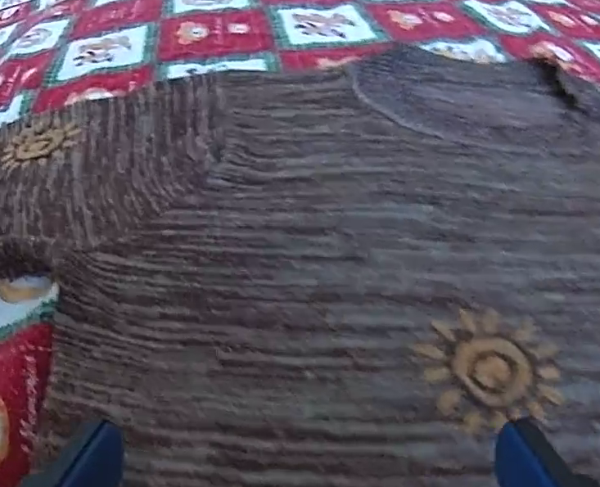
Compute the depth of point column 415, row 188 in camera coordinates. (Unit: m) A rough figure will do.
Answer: Around 0.25 m
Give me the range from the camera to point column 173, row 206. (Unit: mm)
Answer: Around 238 mm
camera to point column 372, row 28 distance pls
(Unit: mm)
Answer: Around 419 mm
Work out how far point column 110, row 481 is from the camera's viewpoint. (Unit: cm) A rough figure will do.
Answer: Around 9 cm
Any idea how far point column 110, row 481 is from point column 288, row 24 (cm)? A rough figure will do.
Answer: Around 42 cm
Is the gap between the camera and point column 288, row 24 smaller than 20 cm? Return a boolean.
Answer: False
